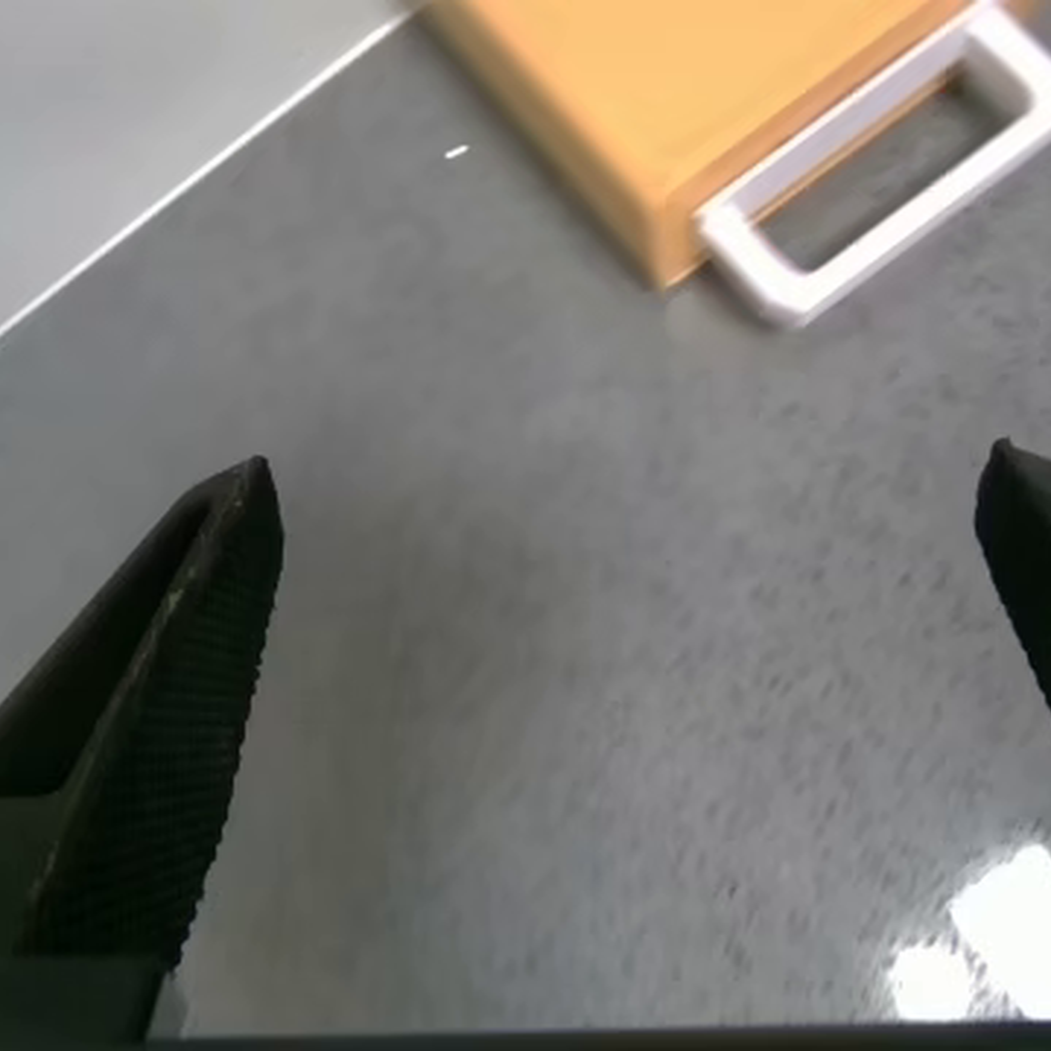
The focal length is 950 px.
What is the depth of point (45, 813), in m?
0.070
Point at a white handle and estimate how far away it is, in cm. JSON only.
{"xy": [1029, 77], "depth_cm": 36.6}
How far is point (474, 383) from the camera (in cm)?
42.9
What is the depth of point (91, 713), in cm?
8.0
